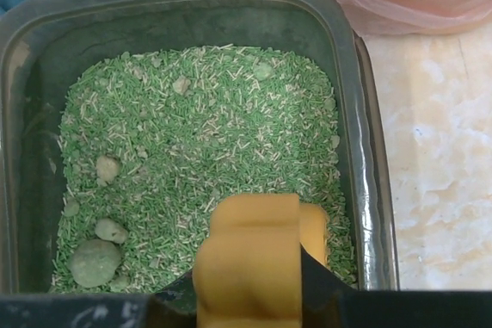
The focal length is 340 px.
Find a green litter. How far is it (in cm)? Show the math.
Location: (212, 131)
Edges: (64, 172), (339, 163)
Span in pixels = √((339 - 64)² + (172 - 163)²) = 275 px
Real span ≈ 22.3 cm
Depth = focal length × real span / span in pixels = 340 × 22.3 / 275 = 27.6 cm
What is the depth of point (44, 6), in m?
0.191
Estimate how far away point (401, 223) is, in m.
0.285
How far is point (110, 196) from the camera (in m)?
0.261
